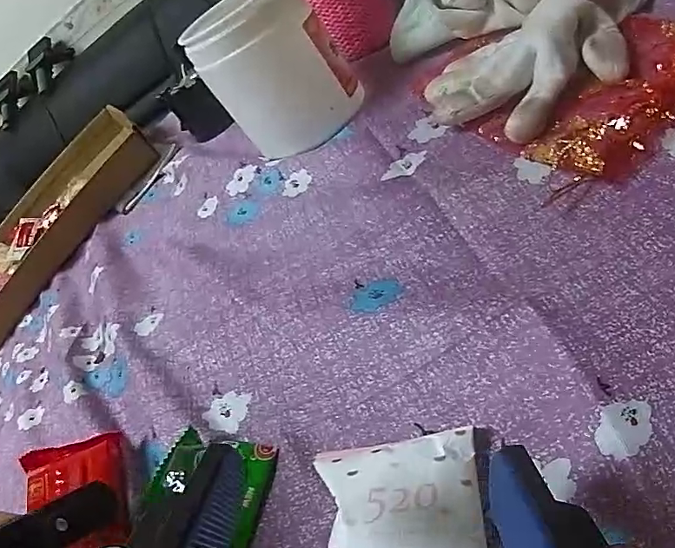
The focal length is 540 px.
Find a green packet. Give the pixel, then the depth in centimetres.

258,483, 18.9cm

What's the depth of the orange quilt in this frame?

No orange quilt in view.

how far is the spot at pixel 440,385 from the spot at pixel 107,6 in real life

165.0cm.

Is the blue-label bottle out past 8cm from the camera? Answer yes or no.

Blue-label bottle not found.

Which is nearer to the camera, would you say: the spot at pixel 585,506 or the spot at pixel 634,75?

The spot at pixel 585,506.

